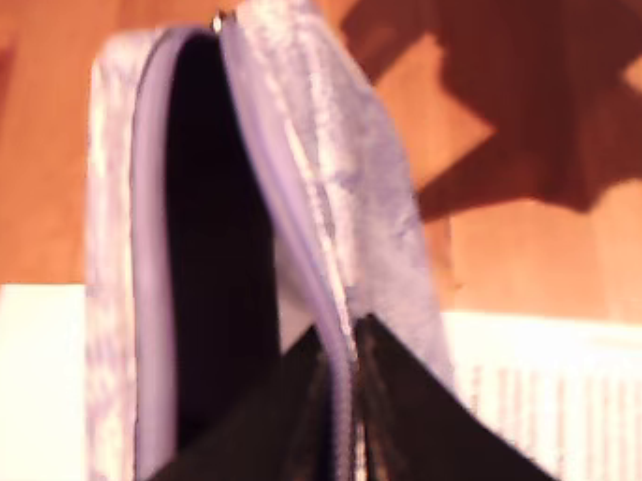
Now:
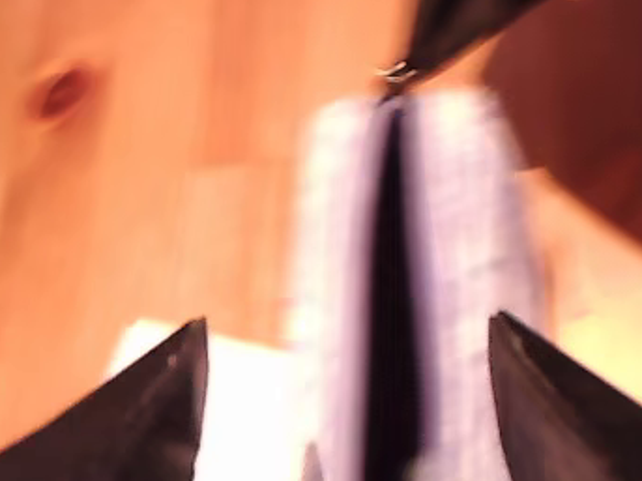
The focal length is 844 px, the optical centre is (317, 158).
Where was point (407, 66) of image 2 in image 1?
hidden
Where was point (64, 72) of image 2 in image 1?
out of view
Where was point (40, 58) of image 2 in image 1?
out of view
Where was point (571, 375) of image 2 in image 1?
on the gripper
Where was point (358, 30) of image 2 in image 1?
hidden
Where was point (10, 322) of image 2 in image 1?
out of view
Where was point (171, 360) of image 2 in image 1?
on the gripper
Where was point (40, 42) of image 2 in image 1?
out of view
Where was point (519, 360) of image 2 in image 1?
on the gripper
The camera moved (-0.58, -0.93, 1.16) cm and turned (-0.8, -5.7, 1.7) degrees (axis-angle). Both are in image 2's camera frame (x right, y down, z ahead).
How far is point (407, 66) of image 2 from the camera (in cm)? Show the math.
In image 1: hidden, so can't triangulate
Depth ≈ 24.5 cm
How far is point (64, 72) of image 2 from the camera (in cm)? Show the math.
In image 1: out of view, so can't triangulate
Depth ≈ 38.2 cm
